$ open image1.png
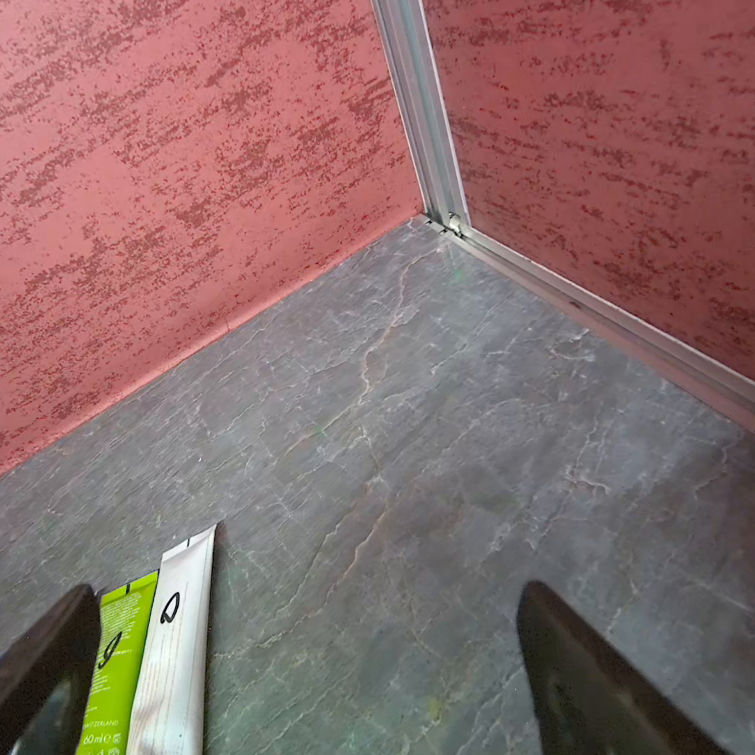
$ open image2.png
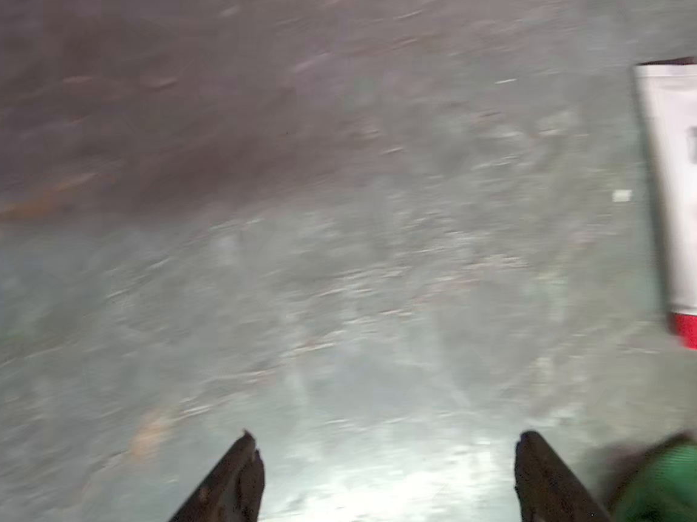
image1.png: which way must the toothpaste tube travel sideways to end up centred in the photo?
right
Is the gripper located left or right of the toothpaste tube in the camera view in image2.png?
left
